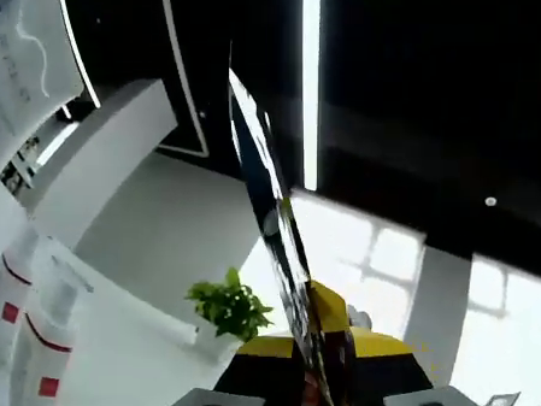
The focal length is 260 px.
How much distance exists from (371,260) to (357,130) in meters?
1.34

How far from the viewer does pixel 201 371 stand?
0.53 m

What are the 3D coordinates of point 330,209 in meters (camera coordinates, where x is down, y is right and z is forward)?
(0.070, 0.699, 2.918)

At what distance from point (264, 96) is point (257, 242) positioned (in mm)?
1519

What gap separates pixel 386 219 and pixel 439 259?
784mm

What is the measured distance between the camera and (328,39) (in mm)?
1626

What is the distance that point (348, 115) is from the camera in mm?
2084

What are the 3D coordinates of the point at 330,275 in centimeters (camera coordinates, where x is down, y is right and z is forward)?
(72.7, 59.1, 244.1)

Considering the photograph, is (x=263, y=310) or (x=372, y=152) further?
(x=372, y=152)

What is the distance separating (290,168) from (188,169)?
151.4 cm

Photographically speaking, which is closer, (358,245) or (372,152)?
(372,152)

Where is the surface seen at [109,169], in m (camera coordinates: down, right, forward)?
(-0.374, -1.788, 2.380)

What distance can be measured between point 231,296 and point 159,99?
2.63m

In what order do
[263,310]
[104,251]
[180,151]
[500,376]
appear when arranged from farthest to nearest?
[180,151] > [104,251] > [500,376] > [263,310]

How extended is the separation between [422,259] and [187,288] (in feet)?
8.33

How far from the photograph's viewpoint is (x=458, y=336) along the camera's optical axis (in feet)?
5.69

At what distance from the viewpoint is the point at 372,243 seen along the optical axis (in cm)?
258.6

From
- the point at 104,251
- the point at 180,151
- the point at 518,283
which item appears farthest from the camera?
the point at 180,151

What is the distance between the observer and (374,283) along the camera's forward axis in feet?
7.60

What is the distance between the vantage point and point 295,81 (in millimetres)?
2136

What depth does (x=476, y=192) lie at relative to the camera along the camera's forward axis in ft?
6.09

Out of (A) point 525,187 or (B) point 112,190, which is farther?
(B) point 112,190

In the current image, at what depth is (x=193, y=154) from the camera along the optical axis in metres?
3.66
